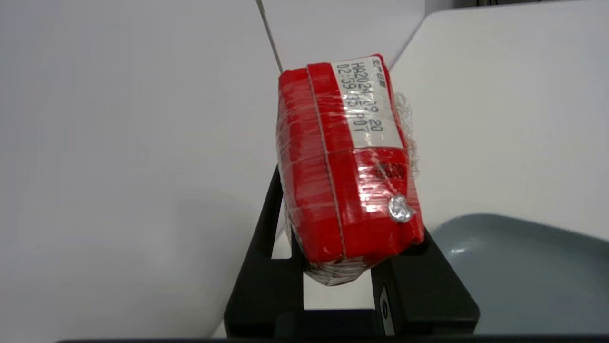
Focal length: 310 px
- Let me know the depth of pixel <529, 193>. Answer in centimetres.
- approx. 24.4 centimetres
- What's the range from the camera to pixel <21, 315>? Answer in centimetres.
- approx. 14.5 centimetres
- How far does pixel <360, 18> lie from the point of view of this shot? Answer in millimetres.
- approx. 348 millimetres
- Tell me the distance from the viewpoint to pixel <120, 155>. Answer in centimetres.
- approx. 16.6 centimetres
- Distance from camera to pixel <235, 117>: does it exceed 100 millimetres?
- yes
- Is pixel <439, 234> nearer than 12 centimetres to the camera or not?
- no
